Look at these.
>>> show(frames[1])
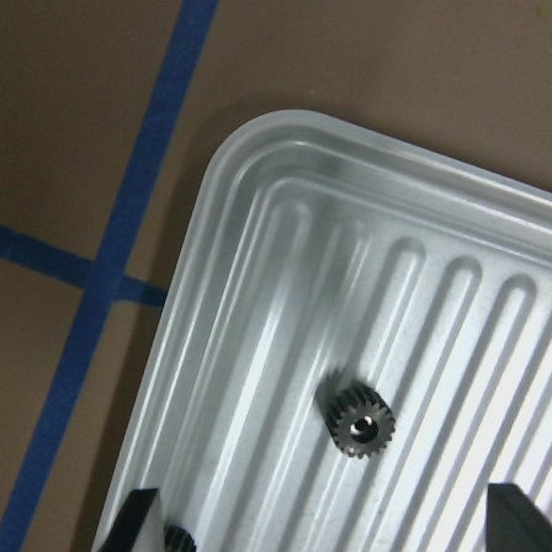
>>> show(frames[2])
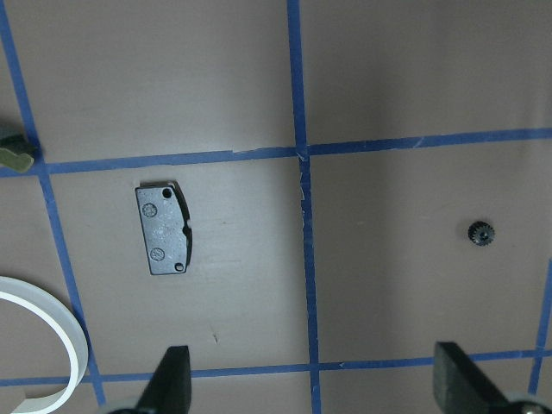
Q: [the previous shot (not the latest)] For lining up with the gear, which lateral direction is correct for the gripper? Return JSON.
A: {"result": "right"}
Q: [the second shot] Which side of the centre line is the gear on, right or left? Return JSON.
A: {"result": "right"}
